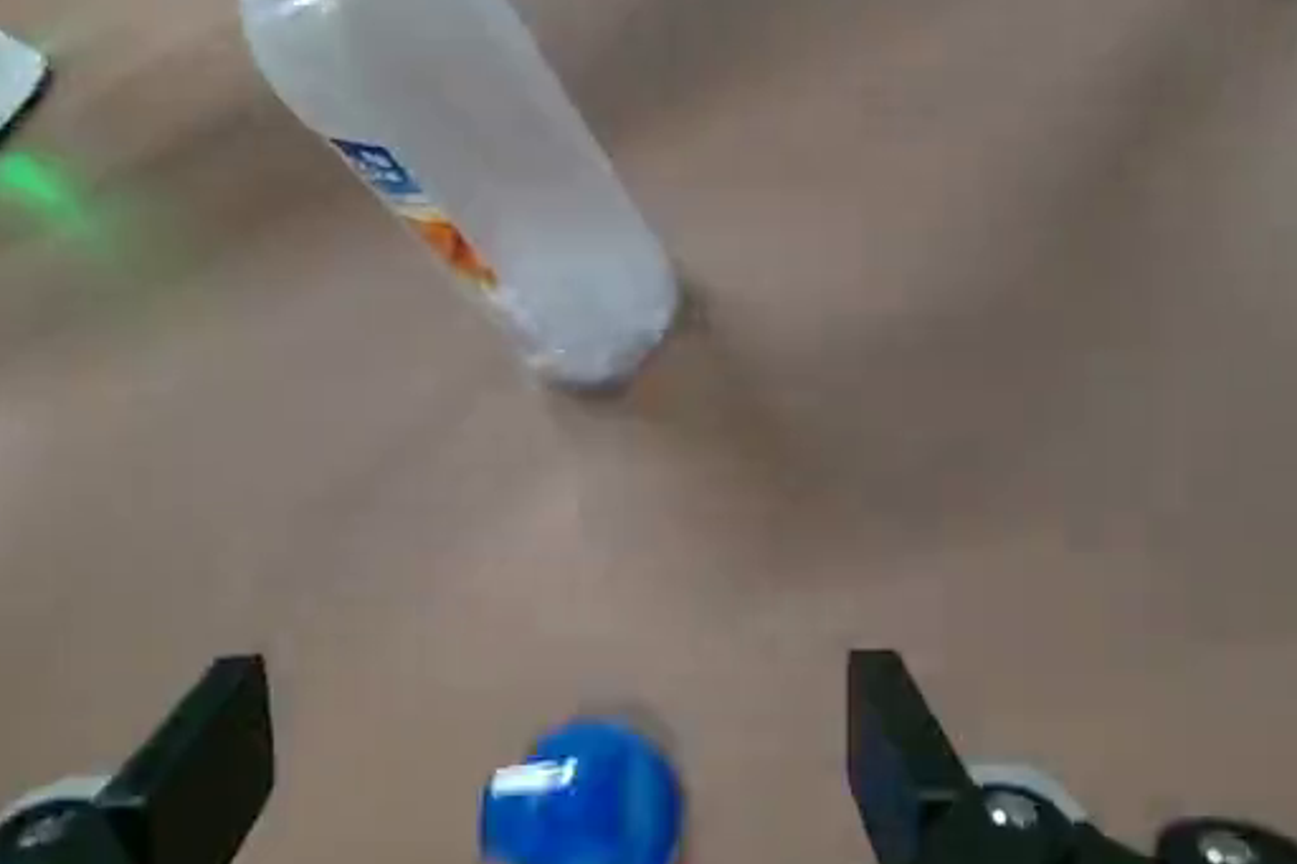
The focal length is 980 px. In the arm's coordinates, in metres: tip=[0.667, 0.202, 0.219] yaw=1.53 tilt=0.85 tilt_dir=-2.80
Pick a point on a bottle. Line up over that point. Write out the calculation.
Bottle: pixel (383, 31)
Spot straight below the gripper: (862, 855)
Error right in the picture ≈ -0.081 m
Error up in the picture ≈ 0.223 m
Picture right, in the arm's axes = (cos(yaw), sin(yaw)) = (cos(1.53), sin(1.53)) = (0.041, 0.999)
Picture up, in the arm's axes = (-sin(yaw), cos(yaw)) = (-0.999, 0.041)
Move = error right * picture right + error up * picture up = -0.081 * (0.041, 0.999) + 0.223 * (-0.999, 0.041) = (-0.226, -0.072) m
Goal = tip + move = (0.667, 0.202) + (-0.226, -0.072) = (0.441, 0.130) m
Distance to move = sqrt((-0.226)^2 + (-0.072)^2) = 0.237 m
Lined up before the move (within 0.02 m)? 0.237 >= 0.02, so no
